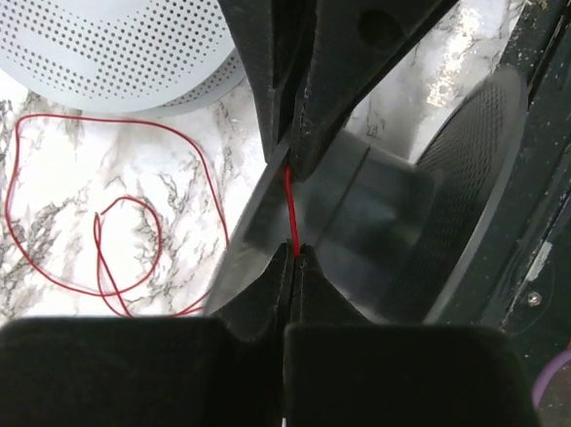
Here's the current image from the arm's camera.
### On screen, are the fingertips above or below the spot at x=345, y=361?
In the picture, the fingertips are above the spot at x=345, y=361.

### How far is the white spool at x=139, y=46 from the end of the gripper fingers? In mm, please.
The fingertips are 173 mm from the white spool at x=139, y=46.

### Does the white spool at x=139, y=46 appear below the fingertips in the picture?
No.

